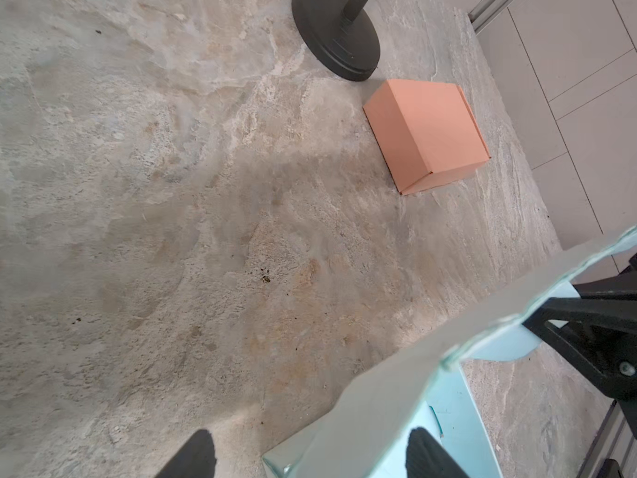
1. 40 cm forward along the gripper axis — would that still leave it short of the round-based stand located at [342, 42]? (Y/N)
N.
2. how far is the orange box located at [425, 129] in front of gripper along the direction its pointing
About 29.4 cm.
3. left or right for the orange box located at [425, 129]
Right.
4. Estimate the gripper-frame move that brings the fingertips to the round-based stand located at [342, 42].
Right 4.0 cm, up 13.9 cm, forward 34.1 cm.
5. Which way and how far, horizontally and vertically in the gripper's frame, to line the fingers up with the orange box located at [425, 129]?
Right 12.8 cm, up 6.1 cm.
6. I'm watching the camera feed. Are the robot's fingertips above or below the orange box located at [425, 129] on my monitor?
Below.
